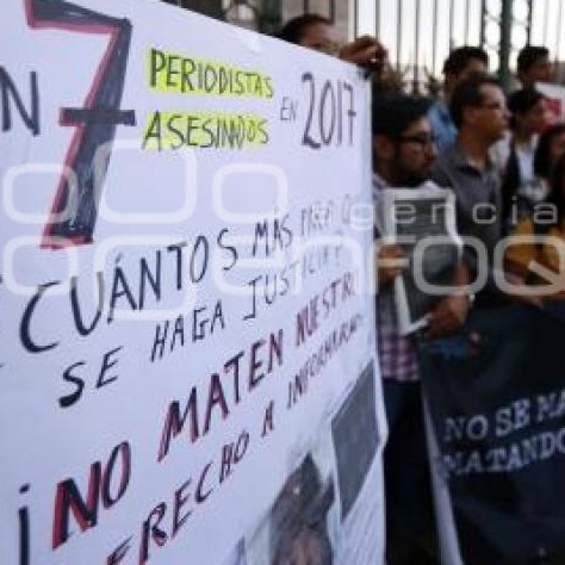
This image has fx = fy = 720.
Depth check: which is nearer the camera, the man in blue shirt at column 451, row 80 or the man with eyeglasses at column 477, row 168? The man in blue shirt at column 451, row 80 and the man with eyeglasses at column 477, row 168 differ in depth, and the closer of them is the man with eyeglasses.
